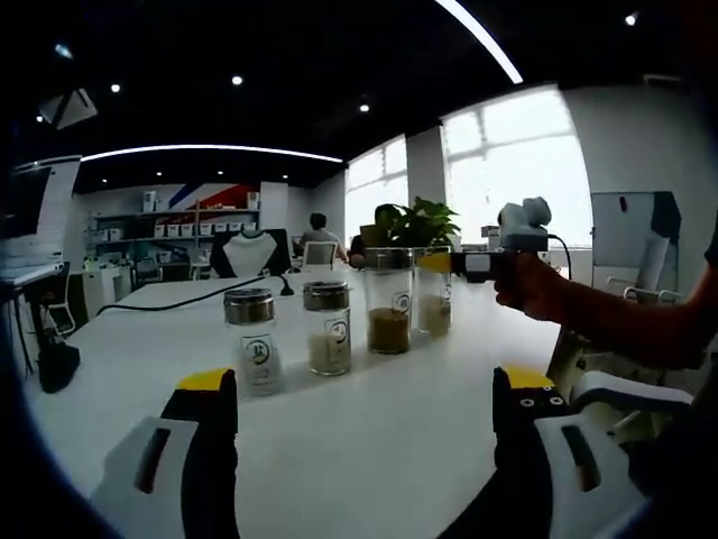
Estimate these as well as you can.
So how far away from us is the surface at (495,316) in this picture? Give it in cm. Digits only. 39
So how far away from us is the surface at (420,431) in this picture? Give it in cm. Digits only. 13
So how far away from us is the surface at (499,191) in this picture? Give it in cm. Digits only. 217
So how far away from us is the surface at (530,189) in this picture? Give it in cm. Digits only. 189
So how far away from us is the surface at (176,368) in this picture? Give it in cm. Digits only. 18
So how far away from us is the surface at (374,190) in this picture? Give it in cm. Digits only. 386
